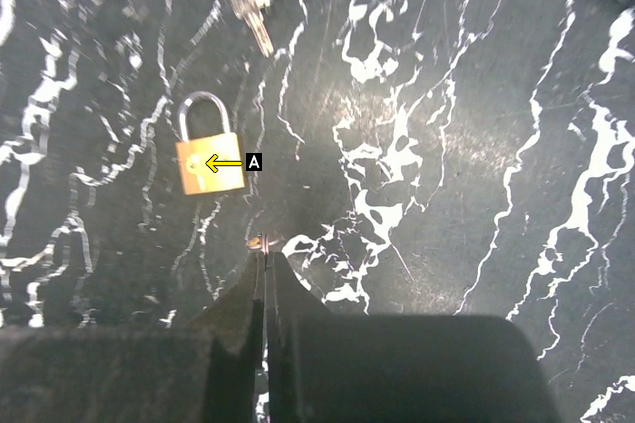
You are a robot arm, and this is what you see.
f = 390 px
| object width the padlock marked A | 36 mm |
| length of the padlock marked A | 60 mm |
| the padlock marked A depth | 224 mm |
